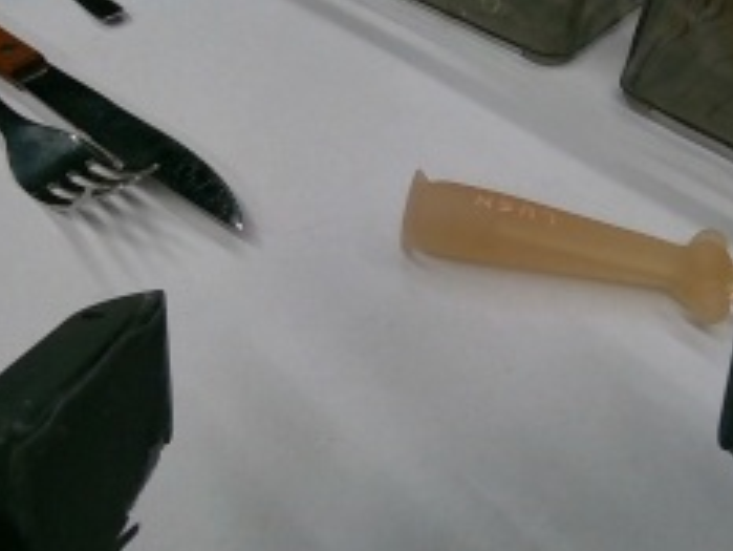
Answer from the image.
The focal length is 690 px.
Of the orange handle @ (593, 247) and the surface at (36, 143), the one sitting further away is the surface at (36, 143).
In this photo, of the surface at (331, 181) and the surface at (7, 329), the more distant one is the surface at (331, 181).
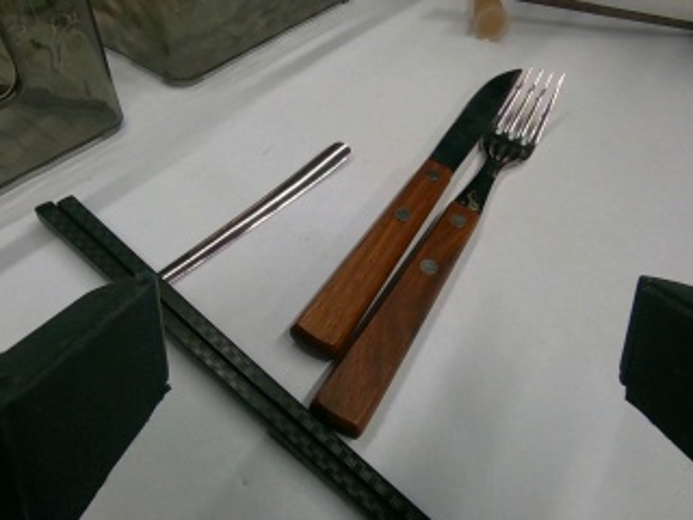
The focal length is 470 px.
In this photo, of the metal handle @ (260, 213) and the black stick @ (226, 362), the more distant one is the metal handle.
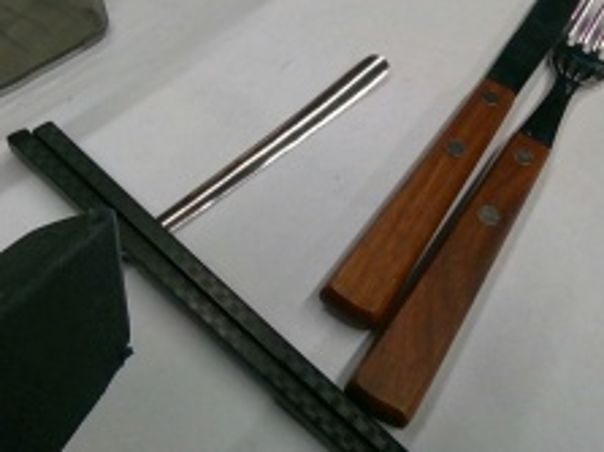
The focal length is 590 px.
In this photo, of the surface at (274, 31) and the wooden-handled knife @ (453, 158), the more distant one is the surface at (274, 31).
